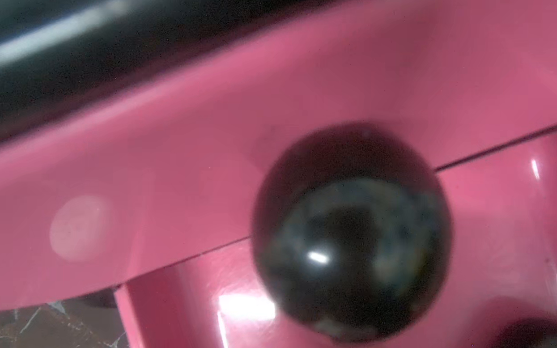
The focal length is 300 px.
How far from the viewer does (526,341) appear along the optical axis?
92 mm

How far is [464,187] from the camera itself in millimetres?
113

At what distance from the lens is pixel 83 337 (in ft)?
0.757

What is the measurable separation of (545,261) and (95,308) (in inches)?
11.03

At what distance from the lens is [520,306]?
0.104m

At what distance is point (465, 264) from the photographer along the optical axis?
0.111 m

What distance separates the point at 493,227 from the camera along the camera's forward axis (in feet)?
0.357

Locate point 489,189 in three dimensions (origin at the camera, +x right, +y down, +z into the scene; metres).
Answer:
(0.085, 0.006, 0.110)

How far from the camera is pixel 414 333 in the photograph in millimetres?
114

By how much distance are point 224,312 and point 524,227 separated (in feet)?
0.421

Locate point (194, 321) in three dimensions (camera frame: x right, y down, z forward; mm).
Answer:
(-35, 59, 131)

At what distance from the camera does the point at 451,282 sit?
0.112m

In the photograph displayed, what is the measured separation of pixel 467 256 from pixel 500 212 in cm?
2.1

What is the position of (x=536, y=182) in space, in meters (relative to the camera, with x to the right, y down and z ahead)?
(0.101, 0.003, 0.106)

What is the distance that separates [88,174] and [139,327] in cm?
8.2

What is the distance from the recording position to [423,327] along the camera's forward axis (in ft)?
0.373
